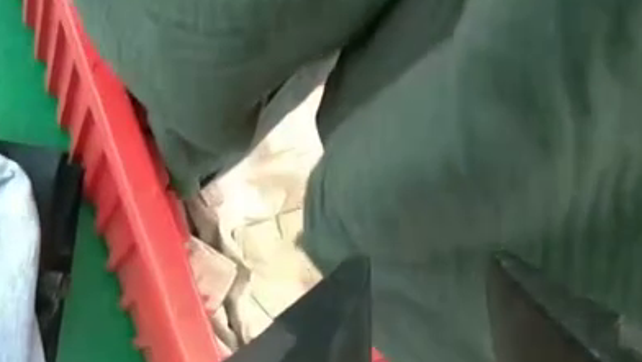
How far back from the lens is the surface at [289, 133]? (Unit: m) -> It's 0.459 m away.
camera to the surface at [67, 230] distance pls
(Unit: m) -> About 0.417 m.
Depth to the surface at [161, 144], please. (Unit: m) -> 0.270 m or so.
What depth would a depth sensor at the camera report for the surface at [85, 241]? (Unit: m) -> About 0.437 m from the camera.
I'd like to know the distance between the surface at [289, 133] and the surface at [120, 123]. (Unit: m) -> Somewhere around 0.202 m.
Estimate the distance between the camera and the surface at [218, 298]. (Unit: m) -> Somewhere near 0.389 m.
How far off is the surface at [120, 123] from whoever took this picture? (Unit: m) -> Close to 0.270 m.
